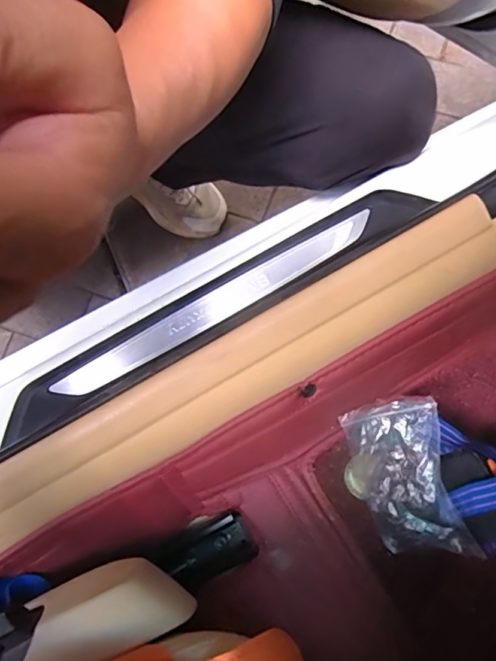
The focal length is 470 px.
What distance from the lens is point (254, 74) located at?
42.6 cm

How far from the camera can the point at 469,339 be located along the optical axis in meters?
0.476

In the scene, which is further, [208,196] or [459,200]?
[208,196]

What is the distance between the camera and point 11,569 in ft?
1.277

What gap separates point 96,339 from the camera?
456mm

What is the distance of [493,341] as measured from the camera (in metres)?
0.479

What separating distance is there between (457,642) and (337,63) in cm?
52.4

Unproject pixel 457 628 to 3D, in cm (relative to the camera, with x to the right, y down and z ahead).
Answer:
(19.1, 27.1, 42.8)

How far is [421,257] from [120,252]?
55.6 cm

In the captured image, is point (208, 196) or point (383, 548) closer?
point (383, 548)

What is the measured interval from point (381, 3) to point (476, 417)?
376 millimetres

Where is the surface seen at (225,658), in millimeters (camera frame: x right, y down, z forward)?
(-12, 172, 247)

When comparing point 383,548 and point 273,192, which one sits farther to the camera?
point 273,192

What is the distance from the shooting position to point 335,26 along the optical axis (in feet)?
1.377

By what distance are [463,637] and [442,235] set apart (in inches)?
14.25

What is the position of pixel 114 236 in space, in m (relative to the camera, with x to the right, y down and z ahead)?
(-0.230, -0.161, 0.812)

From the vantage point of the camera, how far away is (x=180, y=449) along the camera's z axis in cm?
39.0

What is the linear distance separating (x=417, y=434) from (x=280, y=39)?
1.174ft

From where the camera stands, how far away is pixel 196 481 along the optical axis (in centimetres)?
41.2

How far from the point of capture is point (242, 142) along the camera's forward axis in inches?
18.02

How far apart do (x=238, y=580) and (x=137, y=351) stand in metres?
0.225
